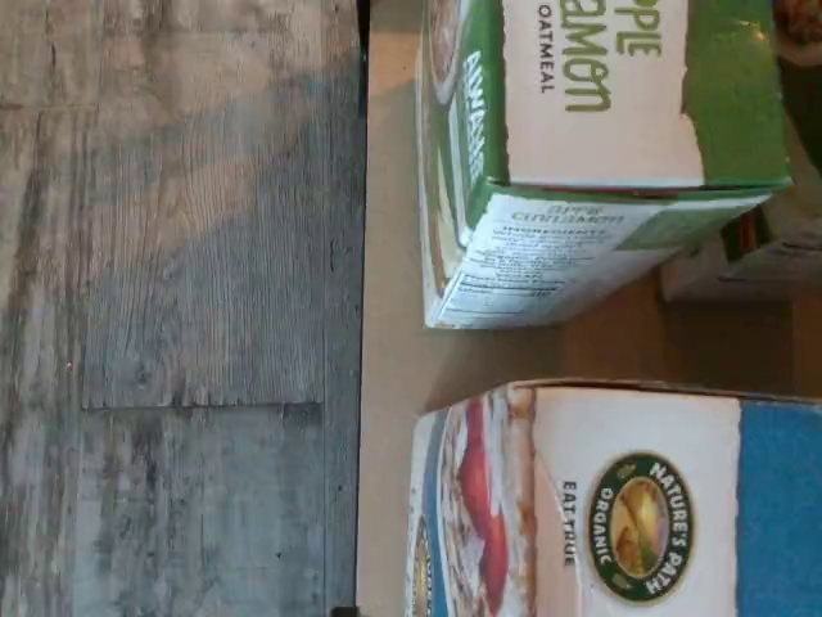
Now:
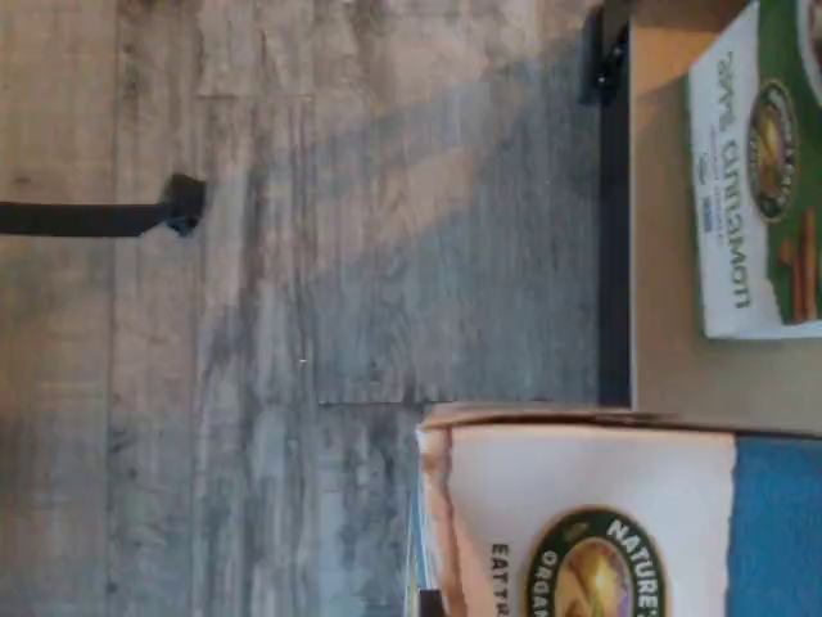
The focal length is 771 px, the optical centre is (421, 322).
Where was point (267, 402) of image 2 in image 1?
[30, 407]
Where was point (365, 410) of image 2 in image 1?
[130, 415]
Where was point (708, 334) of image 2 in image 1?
[426, 321]
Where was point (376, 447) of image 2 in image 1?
[140, 453]
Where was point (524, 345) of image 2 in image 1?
[298, 348]
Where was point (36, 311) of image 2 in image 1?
out of view
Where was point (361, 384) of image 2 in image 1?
[128, 388]
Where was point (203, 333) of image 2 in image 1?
out of view
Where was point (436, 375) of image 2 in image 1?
[206, 379]
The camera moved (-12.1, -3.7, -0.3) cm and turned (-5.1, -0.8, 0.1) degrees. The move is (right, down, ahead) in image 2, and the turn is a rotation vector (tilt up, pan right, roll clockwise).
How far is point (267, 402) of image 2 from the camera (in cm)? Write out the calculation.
Same point in image 1: (30, 407)
Lens distortion: small
Without the rotation = (30, 407) rotated by (5.1, 0.8, -0.1) degrees = (46, 338)
Shift in x = 46 - 267 = -221 px
Pixels from centre = 46 - 421 = -375 px
Depth = (focal length * move right - pixels from centre * move ahead) / shift = (771 * (-12.1) - (-375) * (-0.3)) / (-221) = (-9329.1 - 112.5) / (-221) = -9441.6 / (-221) = 42.7 cm
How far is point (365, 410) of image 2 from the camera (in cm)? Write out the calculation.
Same point in image 1: (130, 415)
Lens distortion: small
Without the rotation = (130, 415) rotated by (5.1, 0.8, -0.1) degrees = (144, 346)
Shift in x = 144 - 365 = -221 px
Pixels from centre = 144 - 421 = -277 px
Depth = (focal length * move right - pixels from centre * move ahead) / shift = (771 * (-12.1) - (-277) * (-0.3)) / (-221) = (-9329.1 - 83.1) / (-221) = -9412.2 / (-221) = 42.6 cm
